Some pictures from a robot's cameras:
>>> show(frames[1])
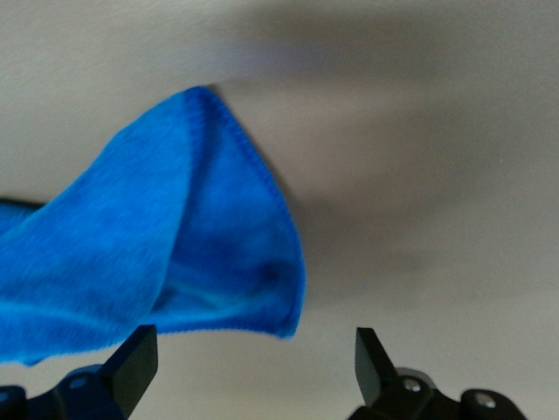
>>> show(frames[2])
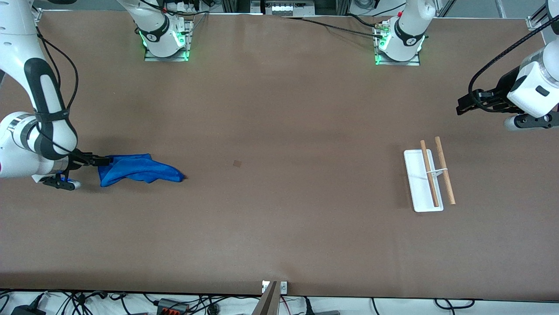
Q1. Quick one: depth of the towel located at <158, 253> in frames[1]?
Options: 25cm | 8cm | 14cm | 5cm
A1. 14cm

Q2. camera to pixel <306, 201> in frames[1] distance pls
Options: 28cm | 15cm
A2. 15cm

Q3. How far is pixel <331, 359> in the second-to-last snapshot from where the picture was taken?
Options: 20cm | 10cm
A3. 20cm

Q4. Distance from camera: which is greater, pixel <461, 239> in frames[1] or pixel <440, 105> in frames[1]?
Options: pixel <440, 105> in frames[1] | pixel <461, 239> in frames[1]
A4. pixel <461, 239> in frames[1]

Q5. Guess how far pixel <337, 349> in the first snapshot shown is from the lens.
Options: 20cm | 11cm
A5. 20cm

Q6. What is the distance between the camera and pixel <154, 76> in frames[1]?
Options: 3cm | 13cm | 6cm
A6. 13cm

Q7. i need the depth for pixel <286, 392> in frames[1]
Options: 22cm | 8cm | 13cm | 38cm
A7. 22cm

